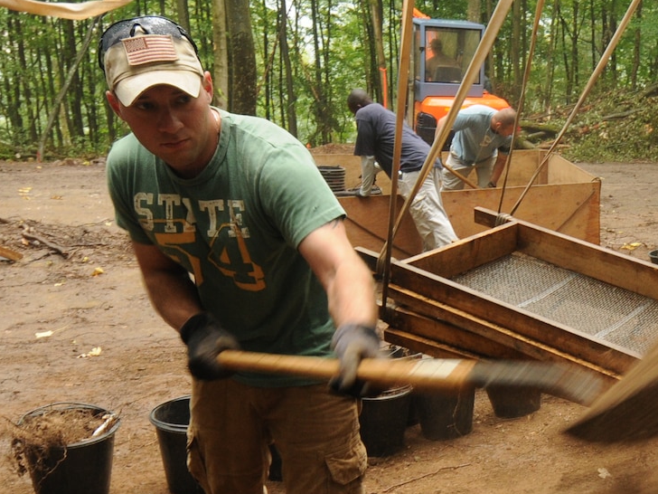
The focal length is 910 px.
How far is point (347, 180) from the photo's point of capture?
457 inches

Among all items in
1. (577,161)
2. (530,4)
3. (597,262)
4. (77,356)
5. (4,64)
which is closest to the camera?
(597,262)

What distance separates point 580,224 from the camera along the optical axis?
7.70m

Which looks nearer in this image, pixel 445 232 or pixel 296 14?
pixel 445 232

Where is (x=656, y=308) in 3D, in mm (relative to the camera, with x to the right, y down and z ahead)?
(1441, 263, 3856)

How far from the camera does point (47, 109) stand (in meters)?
29.9

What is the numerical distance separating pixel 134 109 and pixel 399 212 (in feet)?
2.94

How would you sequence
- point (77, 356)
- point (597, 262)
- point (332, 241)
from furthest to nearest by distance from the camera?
1. point (77, 356)
2. point (597, 262)
3. point (332, 241)

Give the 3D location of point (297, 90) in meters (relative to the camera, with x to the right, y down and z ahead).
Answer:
(-0.79, -5.03, 31.62)

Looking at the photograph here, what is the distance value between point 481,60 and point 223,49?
12331 mm

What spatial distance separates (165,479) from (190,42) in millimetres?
2668

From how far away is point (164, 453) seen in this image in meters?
4.41

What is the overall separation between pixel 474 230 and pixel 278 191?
17.4 ft

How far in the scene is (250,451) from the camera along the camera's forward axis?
9.43ft

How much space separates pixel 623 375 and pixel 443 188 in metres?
5.46

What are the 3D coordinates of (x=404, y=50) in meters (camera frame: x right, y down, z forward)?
(0.20, -0.50, 2.41)

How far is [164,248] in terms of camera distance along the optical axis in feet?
9.05

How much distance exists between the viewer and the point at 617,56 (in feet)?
90.0

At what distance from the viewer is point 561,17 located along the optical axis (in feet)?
86.3

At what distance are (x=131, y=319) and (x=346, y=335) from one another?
582 centimetres

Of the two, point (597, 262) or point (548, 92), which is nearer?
point (597, 262)

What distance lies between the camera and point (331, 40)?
1175 inches
